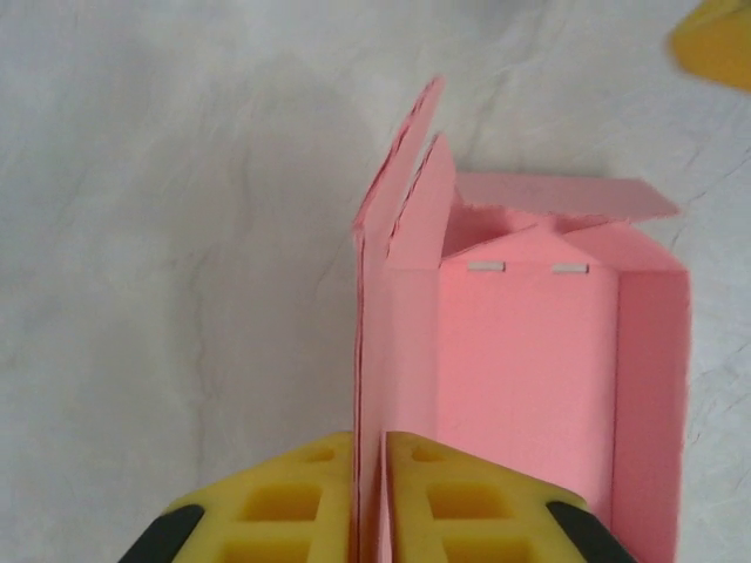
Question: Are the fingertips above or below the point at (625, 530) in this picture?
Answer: The fingertips appear above the point at (625, 530) in the picture.

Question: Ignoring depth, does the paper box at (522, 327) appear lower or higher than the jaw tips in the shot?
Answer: The paper box at (522, 327) is higher in the shot.

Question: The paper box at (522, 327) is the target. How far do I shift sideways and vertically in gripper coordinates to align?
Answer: Go 7.9 cm to the right and 5.2 cm down.

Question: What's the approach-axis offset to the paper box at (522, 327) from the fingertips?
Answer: I'd say 13.4 cm.

